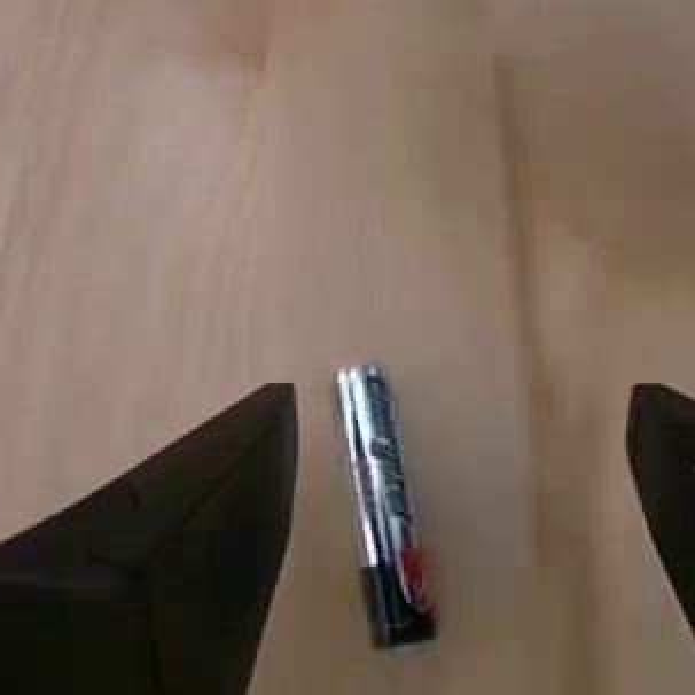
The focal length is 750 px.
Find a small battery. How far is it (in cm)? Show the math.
Location: (395, 595)
Edges: (354, 365), (406, 642)
Size in the image = sqrt((406 - 354)^2 + (642 - 365)^2) = 282 px
Physical size ≈ 4.8 cm
Distance from the camera = focal length * physical size / size in the image = 750 * 4.8 / 282 = 12.8 cm
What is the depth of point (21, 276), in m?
0.142
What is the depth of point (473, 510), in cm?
13.2
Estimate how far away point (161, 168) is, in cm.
15.2
